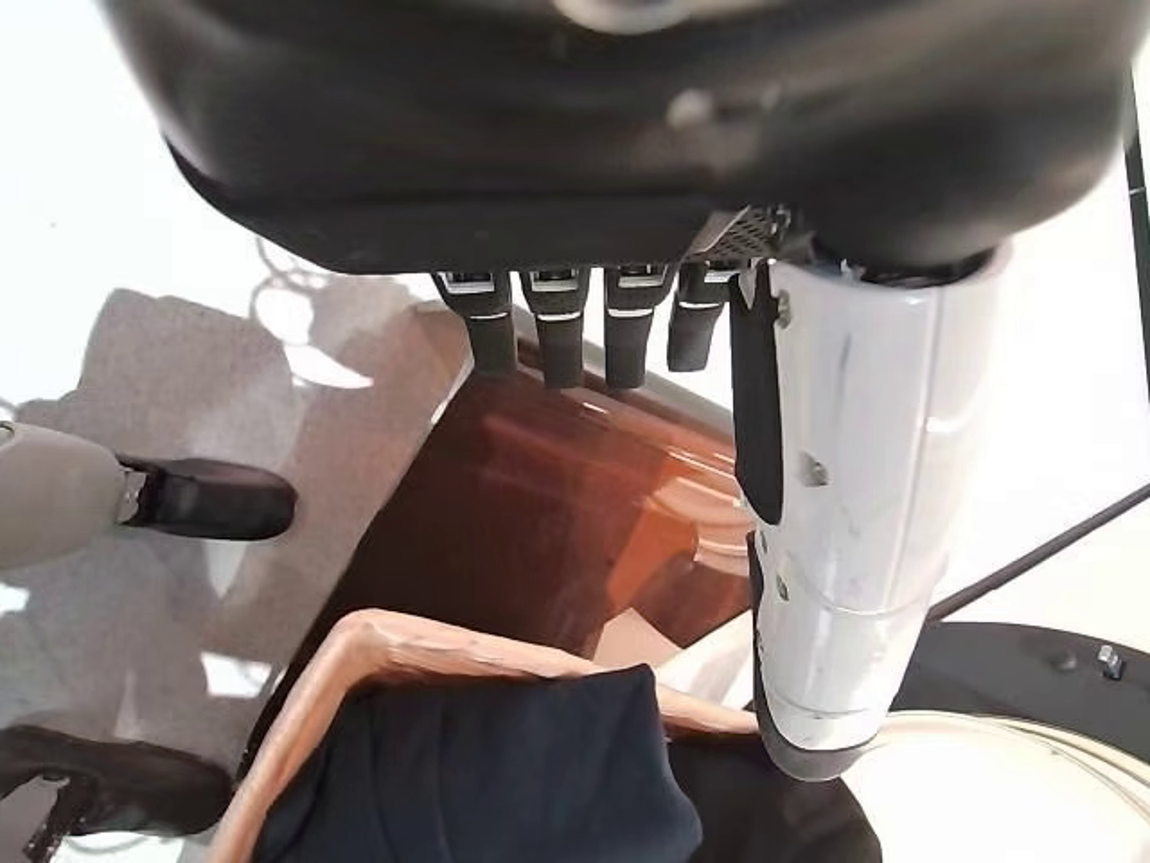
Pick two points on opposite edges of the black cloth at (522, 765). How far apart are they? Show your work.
True span ~ 12.6 cm
Edges: (306, 765), (667, 765)
Apparent span = 667 - 306 = 361 px
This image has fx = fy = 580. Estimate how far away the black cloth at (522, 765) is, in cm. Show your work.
Depth = focal length * true span / apparent span = 580 * 12.6 / 361 = 20.2 cm
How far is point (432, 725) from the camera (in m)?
0.20
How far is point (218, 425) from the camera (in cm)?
47.2
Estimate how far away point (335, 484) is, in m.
0.51
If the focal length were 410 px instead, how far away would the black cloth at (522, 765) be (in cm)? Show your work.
Depth = focal length * true span / apparent span = 410 * 12.6 / 361 = 14.3 cm
